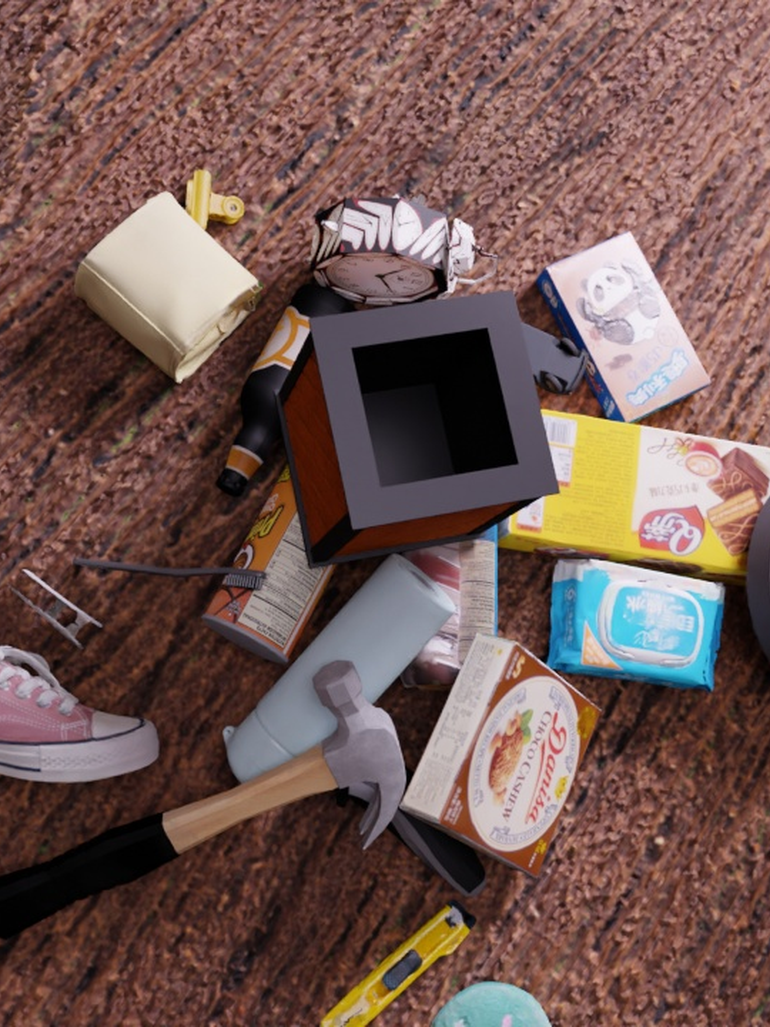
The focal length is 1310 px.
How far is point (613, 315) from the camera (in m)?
1.10
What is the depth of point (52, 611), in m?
0.98
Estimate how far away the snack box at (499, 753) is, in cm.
99.3
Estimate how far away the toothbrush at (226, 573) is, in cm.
100.3
